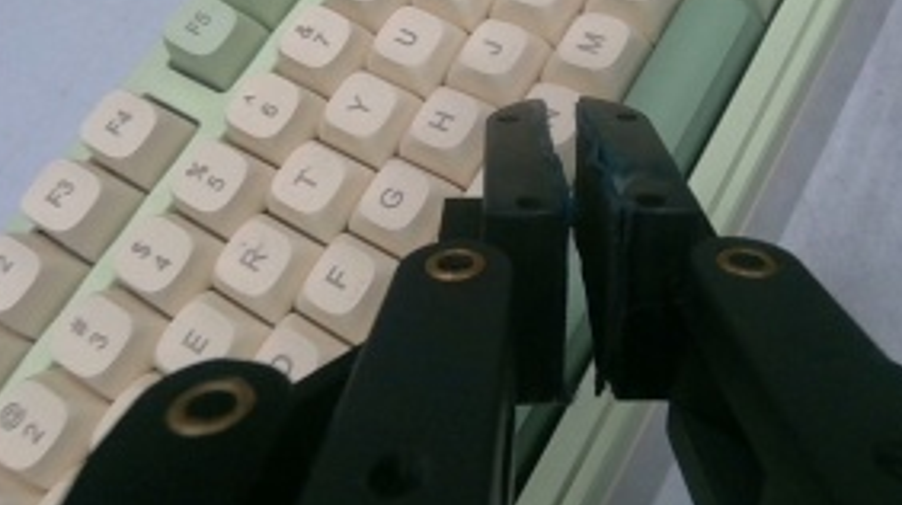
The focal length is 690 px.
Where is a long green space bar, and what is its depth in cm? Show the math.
Pixel: (686, 62)
Opposite edges: (653, 54), (726, 92)
Apparent size = √((726 - 653)² + (92 - 54)²) = 82 px
True size ≈ 1.7 cm
Depth = focal length × true size / apparent size = 690 × 1.7 / 82 = 14.3 cm
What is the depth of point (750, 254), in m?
0.079
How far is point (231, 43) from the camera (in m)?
0.158
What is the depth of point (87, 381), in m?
0.132
